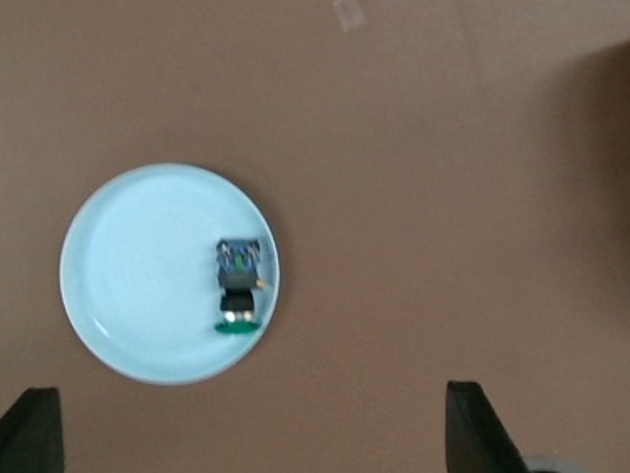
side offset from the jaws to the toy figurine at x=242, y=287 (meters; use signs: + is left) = 0.037
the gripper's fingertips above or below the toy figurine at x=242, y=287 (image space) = below
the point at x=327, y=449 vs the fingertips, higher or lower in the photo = lower
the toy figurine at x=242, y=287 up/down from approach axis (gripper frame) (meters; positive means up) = -0.085
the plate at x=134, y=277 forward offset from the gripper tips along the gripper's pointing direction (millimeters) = 395
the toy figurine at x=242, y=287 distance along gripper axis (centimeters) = 37.0
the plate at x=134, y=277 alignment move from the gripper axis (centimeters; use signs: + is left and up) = [13.3, -8.4]
